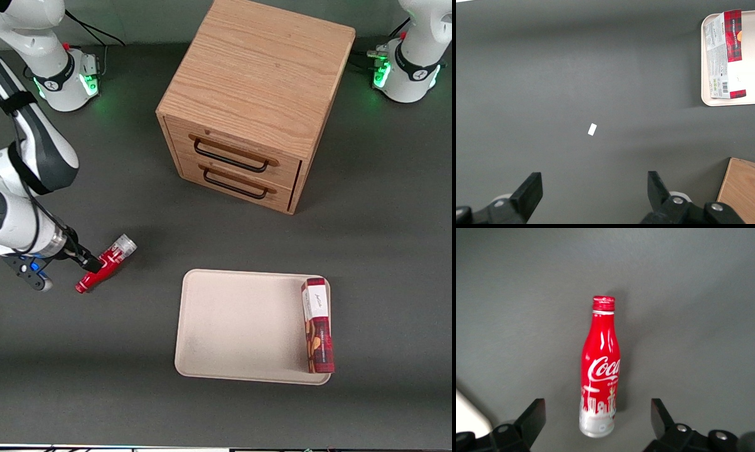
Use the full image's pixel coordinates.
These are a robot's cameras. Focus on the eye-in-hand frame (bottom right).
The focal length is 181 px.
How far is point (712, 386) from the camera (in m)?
0.269
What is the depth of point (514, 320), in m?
0.250
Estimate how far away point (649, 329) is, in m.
0.251
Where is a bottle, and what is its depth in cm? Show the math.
Position in the image: (600, 373)
Opposite edges: (580, 365), (619, 368)
Size in pixels = √((619 − 580)² + (368 − 365)²) = 39 px
Actual size ≈ 4.5 cm
Distance from the camera = focal length × actual size / size in pixels = 181 × 4.5 / 39 = 20.9 cm
